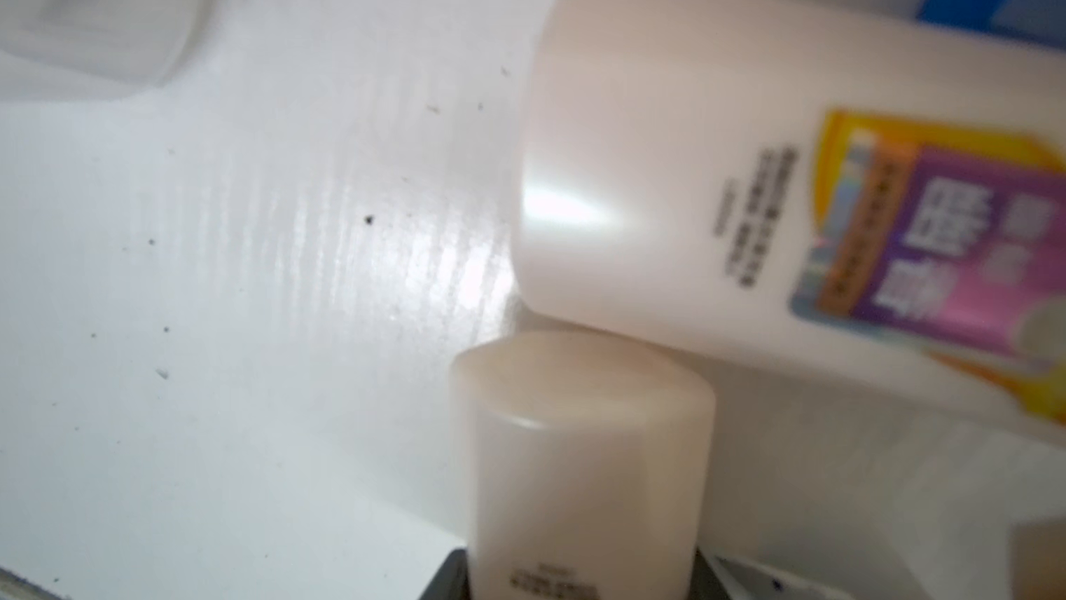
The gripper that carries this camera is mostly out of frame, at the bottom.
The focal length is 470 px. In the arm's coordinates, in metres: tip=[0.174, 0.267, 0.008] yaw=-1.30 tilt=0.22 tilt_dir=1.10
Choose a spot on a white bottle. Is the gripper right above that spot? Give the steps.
White bottle: at (927, 214)
Going straight down, the gripper lands at: (570, 574)
Gap right in the picture ≈ 0.039 m
Gap up in the picture ≈ 0.072 m
Picture right, in the arm's axes = (cos(yaw), sin(yaw)) = (cos(-1.30), sin(-1.30)) = (0.267, -0.964)
Picture up, in the arm's axes = (-sin(yaw), cos(yaw)) = (0.964, 0.267)
Move = gap right × picture right + gap up × picture up = 0.039 × (0.267, -0.964) + 0.072 × (0.964, 0.267) = (0.080, -0.018) m
New position = tip + move = (0.174, 0.267) + (0.080, -0.018) = (0.254, 0.249) m
Length of the move = √(0.080² + (-0.018)²) = 0.082 m
Lined up (within 0.02 m)? 0.082 ≥ 0.02, so no
